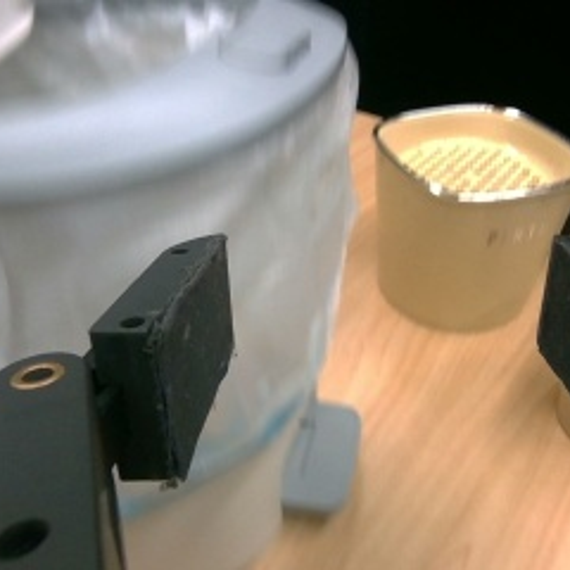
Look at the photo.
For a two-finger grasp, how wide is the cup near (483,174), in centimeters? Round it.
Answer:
14 cm.
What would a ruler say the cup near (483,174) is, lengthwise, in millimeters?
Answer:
190 mm.
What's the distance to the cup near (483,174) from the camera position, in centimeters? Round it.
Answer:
41 cm.
